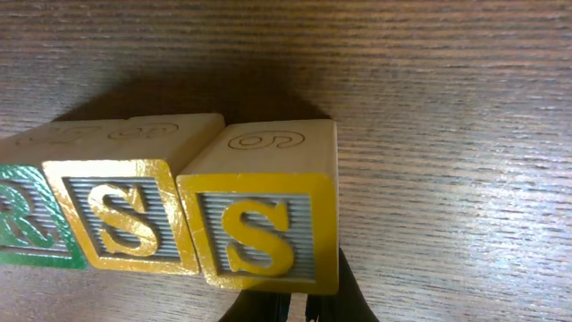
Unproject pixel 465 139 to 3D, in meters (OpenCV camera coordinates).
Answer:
(0.047, -0.005, 0.074)

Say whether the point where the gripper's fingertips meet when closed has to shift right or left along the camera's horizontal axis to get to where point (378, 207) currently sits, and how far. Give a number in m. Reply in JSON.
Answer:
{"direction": "right", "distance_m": 0.029}

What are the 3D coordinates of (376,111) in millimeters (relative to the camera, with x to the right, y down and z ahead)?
(24, -13, 75)

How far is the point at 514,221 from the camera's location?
8.1 centimetres

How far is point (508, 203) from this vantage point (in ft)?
0.260

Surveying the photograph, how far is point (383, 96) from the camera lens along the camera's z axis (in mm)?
73

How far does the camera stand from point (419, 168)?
0.261ft

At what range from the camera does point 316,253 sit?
0.057m

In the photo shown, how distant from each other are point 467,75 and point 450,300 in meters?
0.075

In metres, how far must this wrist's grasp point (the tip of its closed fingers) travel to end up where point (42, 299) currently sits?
0.128

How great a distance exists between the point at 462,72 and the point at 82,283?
6.45 inches

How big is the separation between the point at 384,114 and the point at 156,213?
0.194 feet

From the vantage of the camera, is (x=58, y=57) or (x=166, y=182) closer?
(x=166, y=182)

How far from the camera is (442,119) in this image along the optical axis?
7.3cm

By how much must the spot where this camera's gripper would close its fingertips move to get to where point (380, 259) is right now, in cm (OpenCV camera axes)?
(3.2, -0.2, 0.0)

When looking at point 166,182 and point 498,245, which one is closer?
point 166,182

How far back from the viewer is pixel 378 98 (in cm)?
7.3

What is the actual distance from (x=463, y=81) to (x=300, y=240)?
5.3 cm

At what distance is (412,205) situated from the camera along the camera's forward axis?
0.085m

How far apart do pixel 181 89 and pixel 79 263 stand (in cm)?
5.2

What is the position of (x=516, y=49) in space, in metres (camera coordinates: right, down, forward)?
(0.052, -0.025, 0.064)

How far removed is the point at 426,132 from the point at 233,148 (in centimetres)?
5.0

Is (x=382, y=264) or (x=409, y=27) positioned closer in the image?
(x=409, y=27)

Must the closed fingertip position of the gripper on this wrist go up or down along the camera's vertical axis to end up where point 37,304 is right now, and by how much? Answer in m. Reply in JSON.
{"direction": "down", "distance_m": 0.036}

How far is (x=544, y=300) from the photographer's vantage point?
9.1 centimetres
